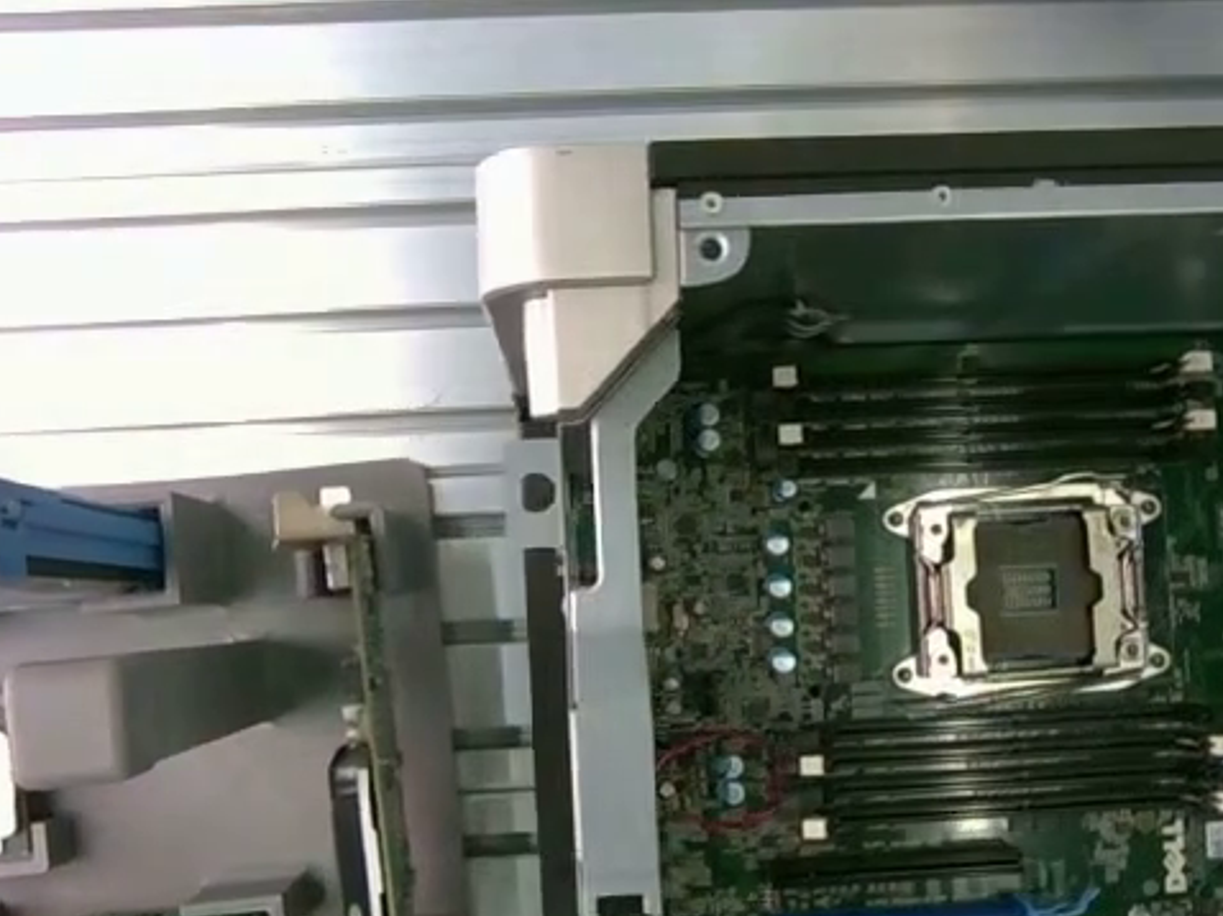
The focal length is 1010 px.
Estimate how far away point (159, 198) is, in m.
0.378
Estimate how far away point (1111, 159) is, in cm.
21.5
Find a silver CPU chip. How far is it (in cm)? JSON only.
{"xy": [1032, 566], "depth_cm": 36.1}
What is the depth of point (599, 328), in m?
0.214
